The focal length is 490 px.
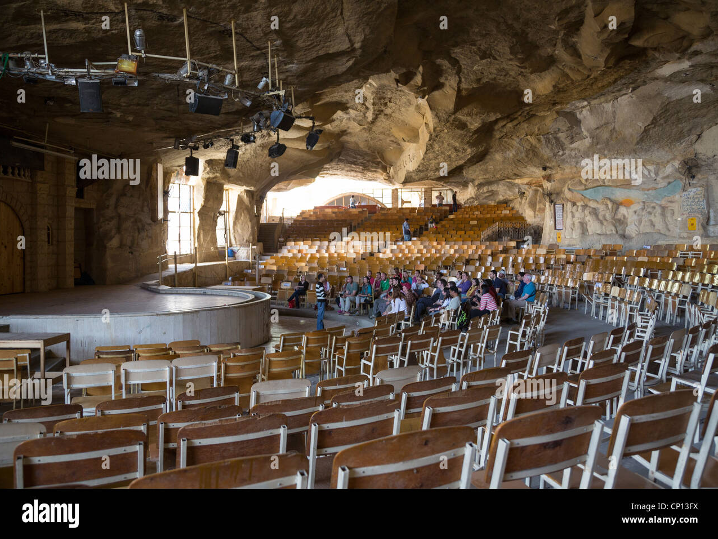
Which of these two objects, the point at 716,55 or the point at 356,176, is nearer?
the point at 716,55

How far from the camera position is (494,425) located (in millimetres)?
3485

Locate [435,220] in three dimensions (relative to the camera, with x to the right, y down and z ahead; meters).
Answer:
(4.16, -2.67, 26.71)

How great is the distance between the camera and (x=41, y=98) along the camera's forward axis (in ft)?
31.8

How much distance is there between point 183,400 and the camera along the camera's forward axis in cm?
348

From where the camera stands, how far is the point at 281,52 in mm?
8940

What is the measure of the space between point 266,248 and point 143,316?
680 inches

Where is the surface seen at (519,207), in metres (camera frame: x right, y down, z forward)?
(8.27, -3.18, 25.13)

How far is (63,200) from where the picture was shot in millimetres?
13186

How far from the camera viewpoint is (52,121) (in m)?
11.1

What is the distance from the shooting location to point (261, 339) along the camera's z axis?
9683 millimetres

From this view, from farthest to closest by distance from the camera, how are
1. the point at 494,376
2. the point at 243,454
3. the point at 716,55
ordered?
the point at 716,55, the point at 494,376, the point at 243,454

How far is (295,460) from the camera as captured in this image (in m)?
1.77

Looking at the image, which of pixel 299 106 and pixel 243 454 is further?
pixel 299 106

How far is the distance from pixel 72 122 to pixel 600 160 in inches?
649

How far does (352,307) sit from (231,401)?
903cm

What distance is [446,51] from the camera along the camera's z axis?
1215 cm

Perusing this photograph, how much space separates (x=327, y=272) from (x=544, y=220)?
10.6 meters

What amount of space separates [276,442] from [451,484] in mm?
887

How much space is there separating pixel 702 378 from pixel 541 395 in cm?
116

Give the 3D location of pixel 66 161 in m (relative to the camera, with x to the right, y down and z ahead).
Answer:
(-7.93, -2.92, 13.23)
